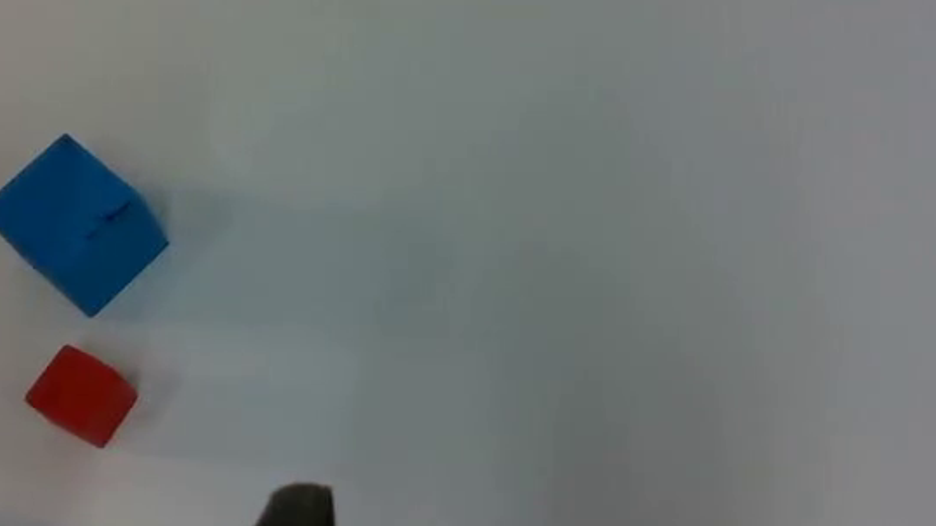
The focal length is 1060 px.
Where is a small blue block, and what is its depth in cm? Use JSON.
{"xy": [77, 223], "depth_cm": 44.0}
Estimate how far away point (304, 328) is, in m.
0.468
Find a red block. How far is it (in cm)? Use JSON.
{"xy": [77, 393], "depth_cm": 43.1}
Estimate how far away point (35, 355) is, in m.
0.472
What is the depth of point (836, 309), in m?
0.454
